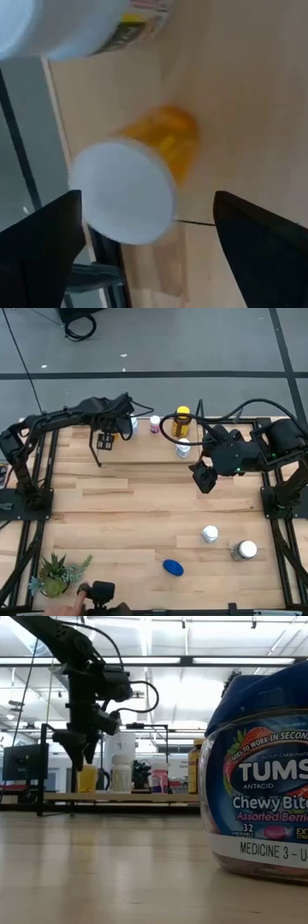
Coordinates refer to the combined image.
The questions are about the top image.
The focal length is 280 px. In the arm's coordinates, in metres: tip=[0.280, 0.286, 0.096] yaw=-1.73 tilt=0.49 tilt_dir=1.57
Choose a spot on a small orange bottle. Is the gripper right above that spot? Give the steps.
Small orange bottle: at (139, 175)
Going straight down, the gripper lands at: (154, 204)
Error right in the picture ≈ -0.003 m
Error up in the picture ≈ 0.017 m
Picture right, in the arm's axes = (cos(yaw), sin(yaw)) = (cos(-1.73), sin(-1.73)) = (-0.159, -0.987)
Picture up, in the arm's axes = (-sin(yaw), cos(yaw)) = (0.987, -0.159)
Move = error right × picture right + error up × picture up = -0.003 × (-0.159, -0.987) + 0.017 × (0.987, -0.159) = (0.017, 0.000) m
New position = tip + move = (0.280, 0.286) + (0.017, 0.000) = (0.297, 0.286) m
Length of the move = √(0.017² + 0.000²) = 0.017 m
Lined up (within 0.02 m)? 0.017 < 0.02, so yes
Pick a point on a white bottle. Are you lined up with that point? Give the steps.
White bottle: at (37, 21)
Going straight down, the gripper lands at: (154, 204)
Error right in the picture ≈ -0.020 m
Error up in the picture ≈ 0.065 m
Picture right, in the arm's axes = (cos(yaw), sin(yaw)) = (cos(-1.73), sin(-1.73)) = (-0.159, -0.987)
Picture up, in the arm's axes = (-sin(yaw), cos(yaw)) = (0.987, -0.159)
Move = error right × picture right + error up × picture up = -0.020 × (-0.159, -0.987) + 0.065 × (0.987, -0.159) = (0.067, 0.009) m
New position = tip + move = (0.280, 0.286) + (0.067, 0.009) = (0.347, 0.295) m
Length of the move = √(0.067² + 0.009²) = 0.068 m
Lined up (within 0.02 m)? 0.068 ≥ 0.02, so no
